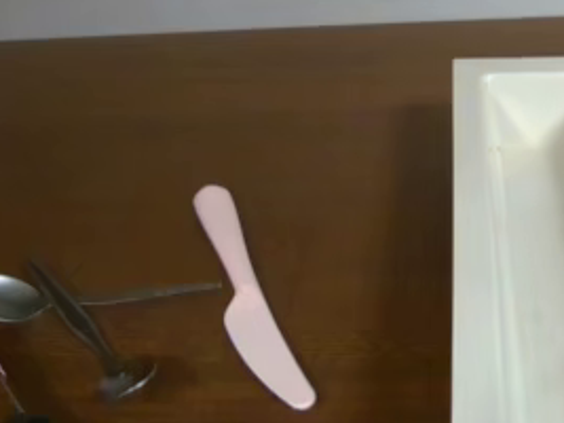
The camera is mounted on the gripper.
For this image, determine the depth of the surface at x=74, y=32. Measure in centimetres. I'd say 66.6 cm.
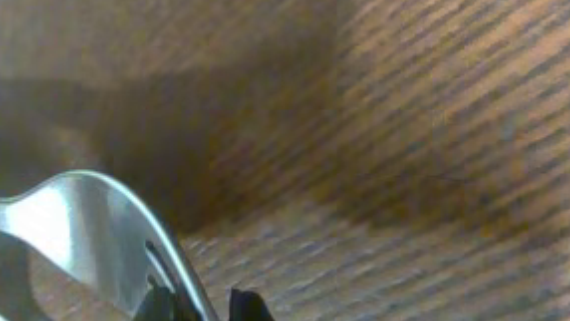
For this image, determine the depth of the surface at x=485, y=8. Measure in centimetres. I'd say 9.1 cm.
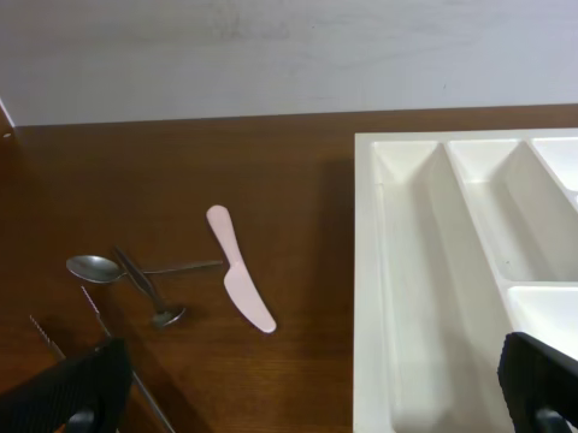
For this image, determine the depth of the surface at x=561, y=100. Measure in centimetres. I'd say 55.1 cm.
